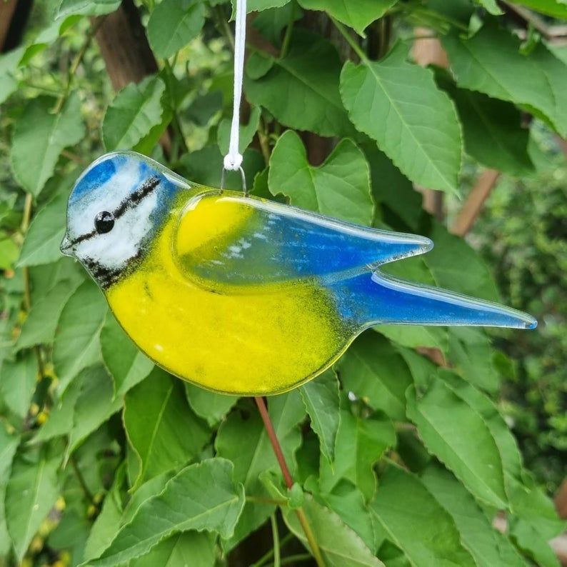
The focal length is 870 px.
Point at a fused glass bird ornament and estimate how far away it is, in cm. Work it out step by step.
Position in the image: (243, 277)
Edge pixels: (65, 234), (533, 327)
Span in the image = sqrt((533 - 65)^2 + (327 - 234)^2) = 477 px
Actual span ≈ 14.3 cm
Depth = focal length * actual span / span in the image = 870 * 14.3 / 477 = 26.1 cm
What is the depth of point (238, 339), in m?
0.26
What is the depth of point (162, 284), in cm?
26.7
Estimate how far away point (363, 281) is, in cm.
25.3
